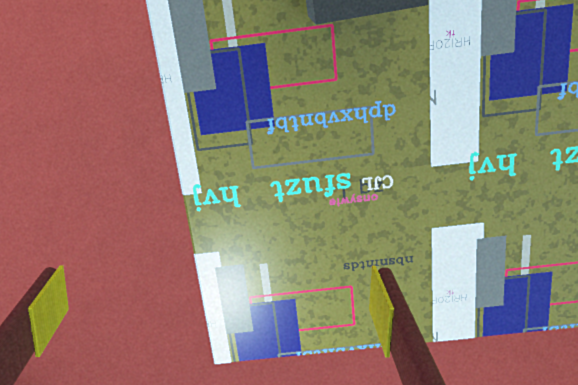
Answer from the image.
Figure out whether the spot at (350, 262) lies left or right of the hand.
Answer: right
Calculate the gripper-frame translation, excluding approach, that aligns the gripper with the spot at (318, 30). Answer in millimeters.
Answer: right by 55 mm, up by 40 mm
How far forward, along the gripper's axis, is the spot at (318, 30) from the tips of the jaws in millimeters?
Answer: 323 mm
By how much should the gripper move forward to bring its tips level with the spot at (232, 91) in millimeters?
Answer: 325 mm
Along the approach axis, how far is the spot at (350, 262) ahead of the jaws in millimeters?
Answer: 334 mm
